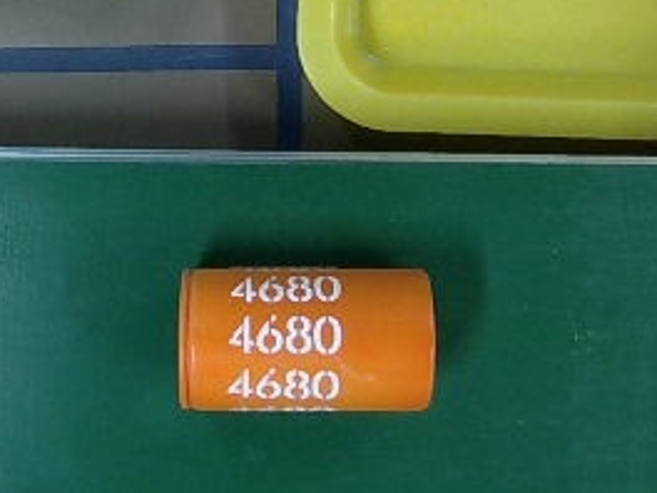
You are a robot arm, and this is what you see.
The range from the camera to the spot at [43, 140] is 45.2 centimeters.
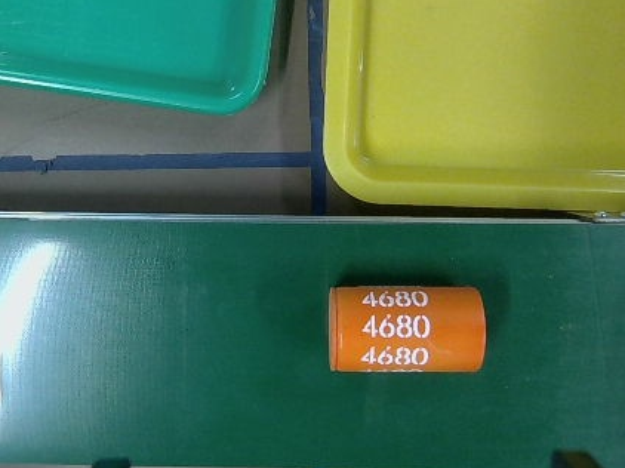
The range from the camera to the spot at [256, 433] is 40.6 centimeters.
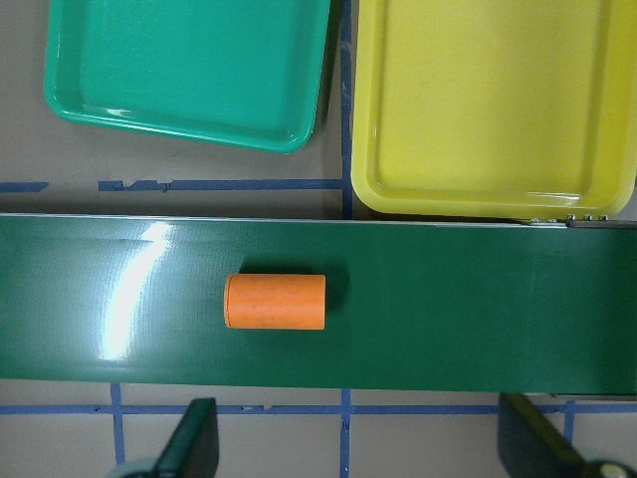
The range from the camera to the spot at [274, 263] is 40.0 centimeters.
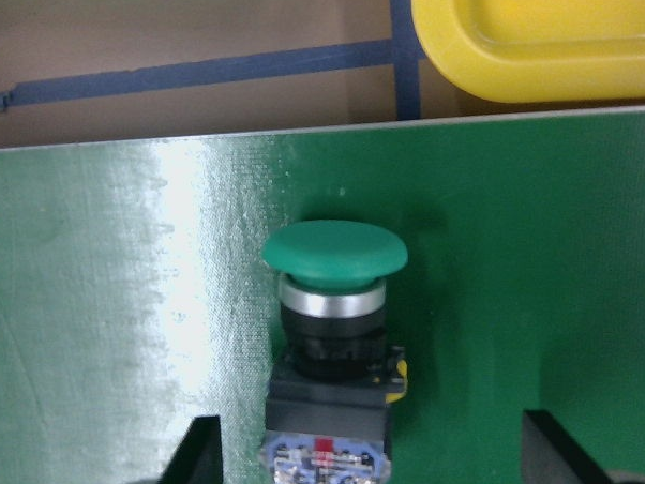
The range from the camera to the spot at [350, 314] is 12.9 centimeters.
